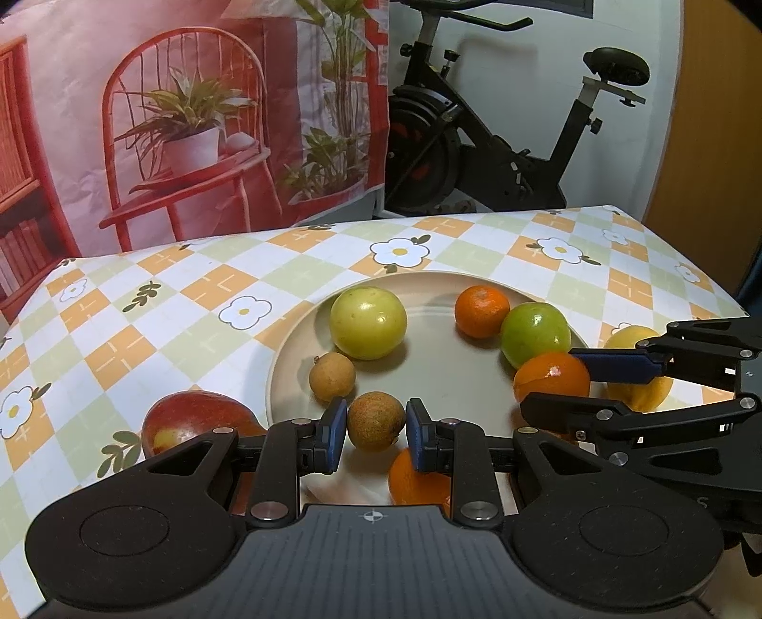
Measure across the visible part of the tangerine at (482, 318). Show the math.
Actual size ≈ 3.7 cm
Edge pixels: (482, 284), (482, 339)
Size in pixels = 339 − 284 = 55 px
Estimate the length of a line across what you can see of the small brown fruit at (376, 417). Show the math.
Actual size ≈ 2.7 cm
Edge pixels: (376, 391), (376, 452)
Size in pixels = 452 − 391 = 61 px
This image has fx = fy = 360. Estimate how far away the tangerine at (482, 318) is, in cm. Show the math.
Depth = focal length × actual size / size in pixels = 360 × 3.7 / 55 = 24.2 cm
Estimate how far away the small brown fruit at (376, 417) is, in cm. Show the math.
Depth = focal length × actual size / size in pixels = 360 × 2.7 / 61 = 15.9 cm
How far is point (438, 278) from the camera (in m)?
0.264
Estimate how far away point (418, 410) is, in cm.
13.5
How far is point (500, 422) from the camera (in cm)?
19.4
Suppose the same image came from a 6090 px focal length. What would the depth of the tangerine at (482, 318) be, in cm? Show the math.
Depth = focal length × actual size / size in pixels = 6090 × 3.7 / 55 = 409.7 cm
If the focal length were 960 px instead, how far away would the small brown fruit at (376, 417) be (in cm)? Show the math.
Depth = focal length × actual size / size in pixels = 960 × 2.7 / 61 = 42.5 cm
